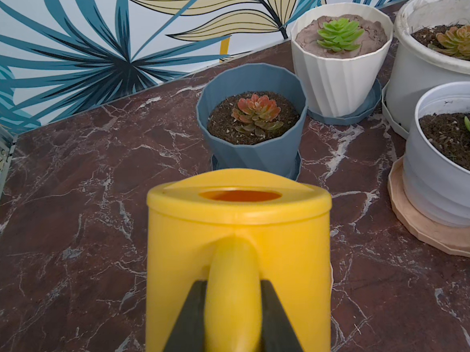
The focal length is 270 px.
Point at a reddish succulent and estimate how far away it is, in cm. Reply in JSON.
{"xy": [256, 111], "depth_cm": 33.7}
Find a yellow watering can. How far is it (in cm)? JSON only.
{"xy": [237, 300], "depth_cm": 7.3}
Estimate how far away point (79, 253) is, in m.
0.385
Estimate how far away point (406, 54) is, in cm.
34.0
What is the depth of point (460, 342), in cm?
26.4
